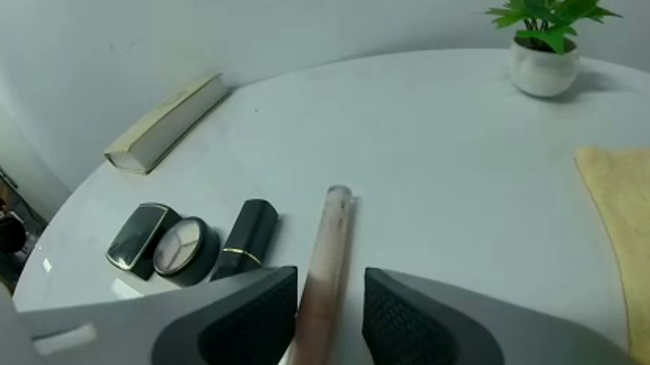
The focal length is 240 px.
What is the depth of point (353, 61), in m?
0.34
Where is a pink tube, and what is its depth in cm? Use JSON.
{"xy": [332, 227], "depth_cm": 13.0}
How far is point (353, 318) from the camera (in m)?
0.10
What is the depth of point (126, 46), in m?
0.42
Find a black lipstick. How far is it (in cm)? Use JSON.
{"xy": [246, 237], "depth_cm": 12.9}
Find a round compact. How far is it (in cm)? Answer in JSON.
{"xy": [185, 249], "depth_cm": 14.1}
